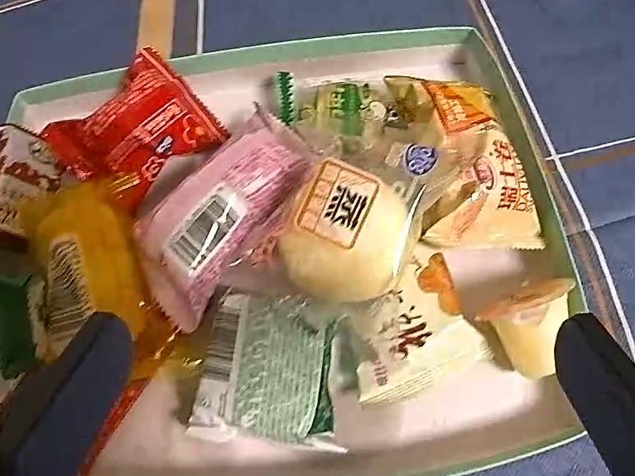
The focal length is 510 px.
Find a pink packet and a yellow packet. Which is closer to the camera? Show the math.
Pink packet: pixel (219, 214), depth ≈ 21.5 cm
Yellow packet: pixel (82, 240), depth ≈ 19.3 cm
Compare the depths: 19.3 < 21.5
Closer to the camera: yellow packet
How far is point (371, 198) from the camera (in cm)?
19.4
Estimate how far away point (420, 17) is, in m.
0.334
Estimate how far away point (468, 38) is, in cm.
29.2
